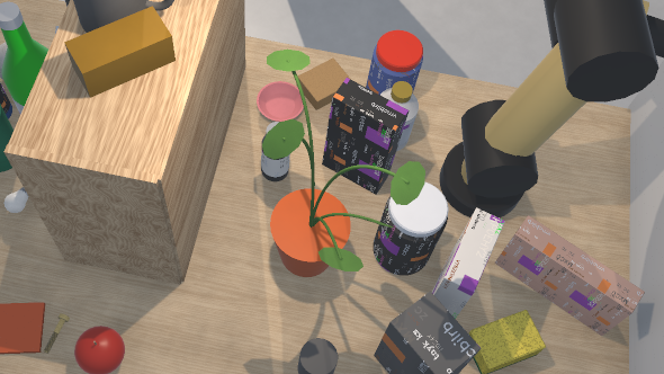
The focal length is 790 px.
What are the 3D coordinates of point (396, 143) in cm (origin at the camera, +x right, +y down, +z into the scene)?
(9.1, -6.1, 112.1)

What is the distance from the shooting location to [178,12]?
0.954m

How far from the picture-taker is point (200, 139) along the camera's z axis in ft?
3.382

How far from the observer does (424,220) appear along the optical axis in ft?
3.389

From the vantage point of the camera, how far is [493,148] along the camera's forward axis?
1.093 meters

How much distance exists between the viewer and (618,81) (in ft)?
2.980

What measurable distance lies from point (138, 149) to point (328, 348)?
1.207ft

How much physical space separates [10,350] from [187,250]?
0.270m

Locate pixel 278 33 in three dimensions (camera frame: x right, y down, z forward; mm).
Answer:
(-161, -461, 2383)

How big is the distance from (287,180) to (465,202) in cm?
26.9

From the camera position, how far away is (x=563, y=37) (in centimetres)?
92.0

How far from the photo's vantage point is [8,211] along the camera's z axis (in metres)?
1.145

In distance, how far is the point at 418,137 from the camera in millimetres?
1265

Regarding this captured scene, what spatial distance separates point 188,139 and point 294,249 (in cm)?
21.2

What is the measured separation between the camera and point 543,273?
43.73 inches

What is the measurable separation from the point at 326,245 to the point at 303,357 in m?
0.151

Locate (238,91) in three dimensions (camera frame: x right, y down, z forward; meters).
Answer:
(-0.151, -0.153, 1.269)
